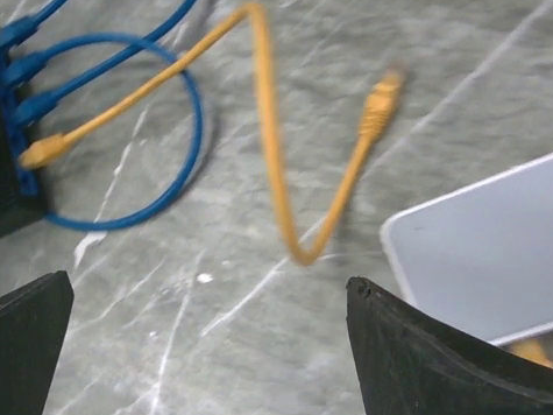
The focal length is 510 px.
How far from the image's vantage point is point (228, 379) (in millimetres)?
273

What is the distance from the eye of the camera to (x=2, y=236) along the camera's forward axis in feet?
1.068

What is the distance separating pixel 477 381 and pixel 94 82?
31.9 cm

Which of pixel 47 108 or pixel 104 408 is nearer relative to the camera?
pixel 104 408

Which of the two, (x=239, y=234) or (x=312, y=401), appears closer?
(x=312, y=401)

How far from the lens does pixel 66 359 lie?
0.985 ft

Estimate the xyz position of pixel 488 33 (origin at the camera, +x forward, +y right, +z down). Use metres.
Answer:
(0.276, 0.108, -0.090)

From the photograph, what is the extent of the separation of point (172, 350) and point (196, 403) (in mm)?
33

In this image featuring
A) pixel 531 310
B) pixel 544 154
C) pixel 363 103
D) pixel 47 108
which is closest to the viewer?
pixel 531 310

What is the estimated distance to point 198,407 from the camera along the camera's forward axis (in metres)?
0.275

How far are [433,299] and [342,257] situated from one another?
5.5 centimetres

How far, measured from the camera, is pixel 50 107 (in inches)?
12.20

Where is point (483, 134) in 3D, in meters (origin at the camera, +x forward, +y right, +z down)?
(0.267, 0.103, -0.036)

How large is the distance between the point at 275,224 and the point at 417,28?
0.430 ft

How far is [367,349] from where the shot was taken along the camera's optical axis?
129 mm

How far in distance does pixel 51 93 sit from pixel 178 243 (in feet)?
0.407

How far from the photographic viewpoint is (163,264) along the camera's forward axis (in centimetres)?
29.6

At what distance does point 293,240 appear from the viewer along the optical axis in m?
0.276

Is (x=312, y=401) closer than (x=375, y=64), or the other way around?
(x=312, y=401)

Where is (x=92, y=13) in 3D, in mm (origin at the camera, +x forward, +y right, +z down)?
(345, -129, -136)

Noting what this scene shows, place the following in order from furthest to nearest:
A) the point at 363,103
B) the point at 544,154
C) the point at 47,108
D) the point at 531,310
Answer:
the point at 47,108 → the point at 363,103 → the point at 544,154 → the point at 531,310

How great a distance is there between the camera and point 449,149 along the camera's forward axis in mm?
269
